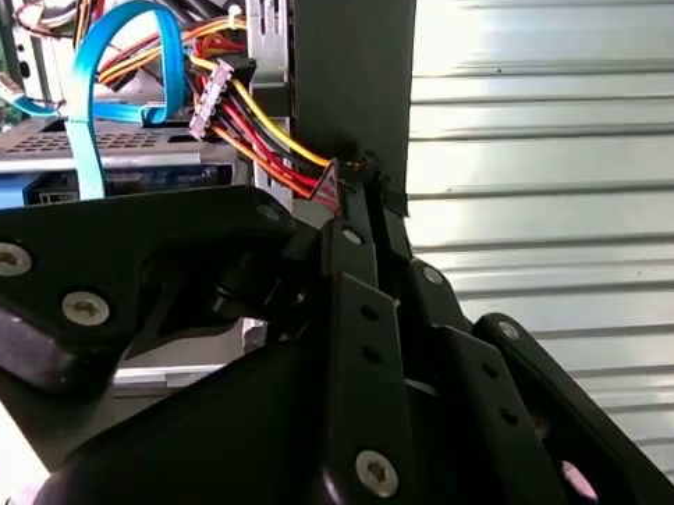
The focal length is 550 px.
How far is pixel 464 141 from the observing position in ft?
1.17

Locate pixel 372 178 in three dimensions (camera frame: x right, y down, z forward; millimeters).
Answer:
(10, -22, 161)

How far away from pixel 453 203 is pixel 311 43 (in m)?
0.23

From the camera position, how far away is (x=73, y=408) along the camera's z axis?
2.72 inches

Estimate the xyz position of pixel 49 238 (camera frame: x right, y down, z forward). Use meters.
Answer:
(-0.041, -0.002, 0.077)

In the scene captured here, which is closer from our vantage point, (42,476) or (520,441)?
(42,476)

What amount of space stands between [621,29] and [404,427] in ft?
1.14

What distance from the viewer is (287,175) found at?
0.16m

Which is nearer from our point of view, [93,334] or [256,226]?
[93,334]

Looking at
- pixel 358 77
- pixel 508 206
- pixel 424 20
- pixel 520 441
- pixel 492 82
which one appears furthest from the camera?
pixel 508 206

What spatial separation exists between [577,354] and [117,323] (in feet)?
1.44

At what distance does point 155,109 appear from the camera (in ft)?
0.78

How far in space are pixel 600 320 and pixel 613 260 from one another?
0.05 metres

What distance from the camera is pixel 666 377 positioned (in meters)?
0.46

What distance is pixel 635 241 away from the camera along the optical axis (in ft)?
1.32

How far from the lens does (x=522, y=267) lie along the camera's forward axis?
0.40 m

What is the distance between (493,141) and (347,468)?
326 mm

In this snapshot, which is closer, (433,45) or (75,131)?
(75,131)

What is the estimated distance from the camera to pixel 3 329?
6.5cm

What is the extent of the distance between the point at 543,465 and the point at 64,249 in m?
0.07

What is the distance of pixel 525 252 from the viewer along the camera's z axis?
399 millimetres

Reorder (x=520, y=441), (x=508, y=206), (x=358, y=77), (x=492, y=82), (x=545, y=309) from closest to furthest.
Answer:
(x=520, y=441)
(x=358, y=77)
(x=492, y=82)
(x=508, y=206)
(x=545, y=309)

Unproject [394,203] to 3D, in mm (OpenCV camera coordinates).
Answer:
(16, -14, 159)
